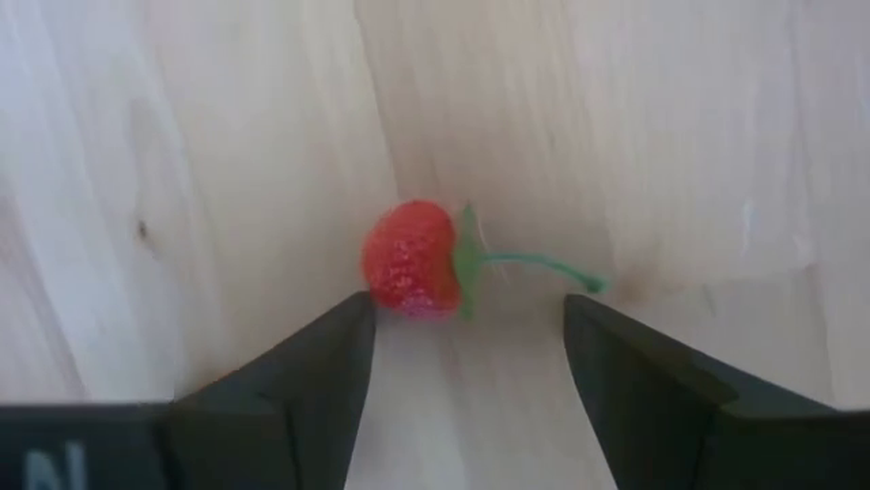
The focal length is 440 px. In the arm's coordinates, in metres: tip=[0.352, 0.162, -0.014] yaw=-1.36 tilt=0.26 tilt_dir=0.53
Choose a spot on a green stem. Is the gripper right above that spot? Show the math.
Green stem: pixel (538, 260)
Where the gripper would land: (479, 321)
Offset right in the picture ≈ 0.014 m
Offset up in the picture ≈ 0.016 m
Picture right, in the arm's axes = (cos(yaw), sin(yaw)) = (cos(-1.36), sin(-1.36)) = (0.209, -0.978)
Picture up, in the arm's axes = (-sin(yaw), cos(yaw)) = (0.978, 0.209)
Move = offset right × picture right + offset up × picture up = 0.014 × (0.209, -0.978) + 0.016 × (0.978, 0.209) = (0.019, -0.010) m
Target = tip + move = (0.352, 0.162) + (0.019, -0.010) = (0.371, 0.152) m
Length of the move = √(0.019² + (-0.010)²) = 0.021 m
Lined up (within 0.02 m)? 0.021 ≥ 0.02, so no
